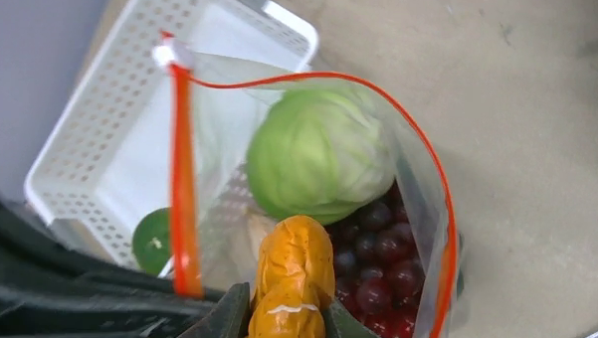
Input: If I'm looking through this camera, how far away is the spot at pixel (x=148, y=73), in millimeters? Format: JSON
Output: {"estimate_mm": 477}
Input: If I'm looking through this camera, how far away is the orange carrots at (x=290, y=312), in millimeters? Format: JSON
Output: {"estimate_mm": 93}
Input: If I'm looking through this camera, how far away is the green round fruit at (x=152, y=238), in millimeters? Format: JSON
Output: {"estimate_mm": 403}
Input: If I'm looking through this camera, how far away is the spot at pixel (x=525, y=44), in millimeters? Format: JSON
Output: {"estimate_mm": 359}
Input: If I'm looking through this camera, how far away is the spot at pixel (x=440, y=269), in millimeters? Format: JSON
Output: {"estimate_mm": 249}
Input: If I'm looking through this camera, how far away is the spot at pixel (x=499, y=133), in millimeters? Format: JSON
Output: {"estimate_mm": 355}
Input: How far back from the lens is the pale green cabbage at (x=318, y=154), in millimeters? Format: JSON
Output: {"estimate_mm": 243}
